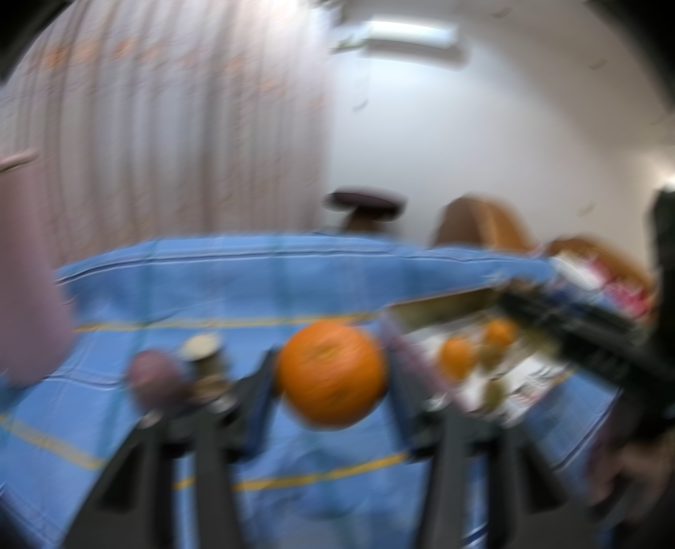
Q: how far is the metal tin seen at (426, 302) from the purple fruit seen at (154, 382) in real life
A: approximately 245 mm
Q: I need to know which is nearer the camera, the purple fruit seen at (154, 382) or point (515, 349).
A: the purple fruit seen at (154, 382)
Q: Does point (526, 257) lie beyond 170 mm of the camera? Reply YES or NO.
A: YES
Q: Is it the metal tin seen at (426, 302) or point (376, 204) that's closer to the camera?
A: the metal tin seen at (426, 302)
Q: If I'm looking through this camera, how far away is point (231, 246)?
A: approximately 275 mm
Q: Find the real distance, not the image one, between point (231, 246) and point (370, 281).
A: approximately 162 mm
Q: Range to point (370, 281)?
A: approximately 289 mm
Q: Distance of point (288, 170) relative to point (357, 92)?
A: approximately 1115 mm
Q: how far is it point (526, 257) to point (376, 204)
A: approximately 1571 mm
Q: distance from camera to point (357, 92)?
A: approximately 1902 mm
